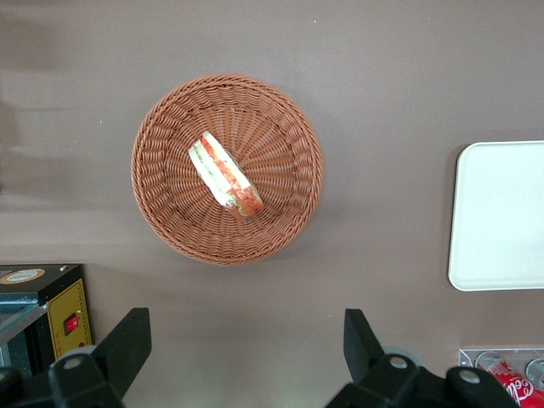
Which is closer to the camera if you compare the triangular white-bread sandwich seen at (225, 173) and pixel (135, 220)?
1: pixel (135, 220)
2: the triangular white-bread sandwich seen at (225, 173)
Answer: 2
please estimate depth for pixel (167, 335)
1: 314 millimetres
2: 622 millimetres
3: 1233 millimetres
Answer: 2
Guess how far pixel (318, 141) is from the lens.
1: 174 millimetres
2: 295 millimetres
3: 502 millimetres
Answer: 3
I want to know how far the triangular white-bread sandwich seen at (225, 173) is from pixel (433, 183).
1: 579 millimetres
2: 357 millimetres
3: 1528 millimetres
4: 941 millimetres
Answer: 2
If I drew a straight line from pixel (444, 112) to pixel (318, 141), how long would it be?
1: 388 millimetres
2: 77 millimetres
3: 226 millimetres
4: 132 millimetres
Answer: 3
